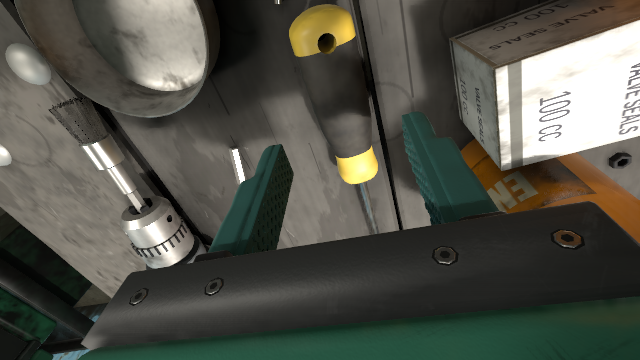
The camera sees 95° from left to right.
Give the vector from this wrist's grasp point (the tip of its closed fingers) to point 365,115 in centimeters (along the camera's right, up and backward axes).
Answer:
(1.3, 1.8, -1.2)

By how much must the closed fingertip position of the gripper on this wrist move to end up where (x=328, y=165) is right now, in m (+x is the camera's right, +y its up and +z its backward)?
(-0.006, -0.007, -0.062)

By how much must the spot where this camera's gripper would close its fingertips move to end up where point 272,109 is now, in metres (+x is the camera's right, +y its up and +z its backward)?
(-0.043, 0.028, -0.039)

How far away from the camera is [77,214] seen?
25.9 centimetres

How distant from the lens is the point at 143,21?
16.3 centimetres

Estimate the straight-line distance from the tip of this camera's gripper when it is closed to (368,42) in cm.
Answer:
6.3

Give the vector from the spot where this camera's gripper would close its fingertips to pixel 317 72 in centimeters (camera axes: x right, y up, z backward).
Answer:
(-1.3, 3.6, 0.7)

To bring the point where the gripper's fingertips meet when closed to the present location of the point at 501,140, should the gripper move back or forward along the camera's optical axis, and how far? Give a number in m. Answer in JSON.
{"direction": "back", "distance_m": 0.022}

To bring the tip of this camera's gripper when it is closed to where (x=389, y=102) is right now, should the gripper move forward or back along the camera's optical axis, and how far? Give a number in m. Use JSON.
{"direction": "forward", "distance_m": 0.032}

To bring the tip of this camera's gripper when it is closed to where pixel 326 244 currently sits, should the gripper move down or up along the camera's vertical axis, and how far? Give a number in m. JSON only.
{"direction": "down", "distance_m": 0.032}

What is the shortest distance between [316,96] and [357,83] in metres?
0.022

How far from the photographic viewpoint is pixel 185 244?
220mm

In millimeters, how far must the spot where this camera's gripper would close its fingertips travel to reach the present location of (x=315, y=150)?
58

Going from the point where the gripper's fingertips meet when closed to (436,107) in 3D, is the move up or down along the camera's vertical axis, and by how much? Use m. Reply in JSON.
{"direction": "up", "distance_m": 0.028}

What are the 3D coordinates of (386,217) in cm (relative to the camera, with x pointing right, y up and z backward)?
(5.4, -3.1, -24.0)

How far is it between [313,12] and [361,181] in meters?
0.101

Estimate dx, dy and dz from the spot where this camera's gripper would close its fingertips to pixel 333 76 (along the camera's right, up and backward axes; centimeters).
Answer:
(-0.5, 3.4, 0.6)

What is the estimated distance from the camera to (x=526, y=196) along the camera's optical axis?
13.9 cm

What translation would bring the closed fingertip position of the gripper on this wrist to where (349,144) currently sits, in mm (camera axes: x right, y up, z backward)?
(5, 3, -21)
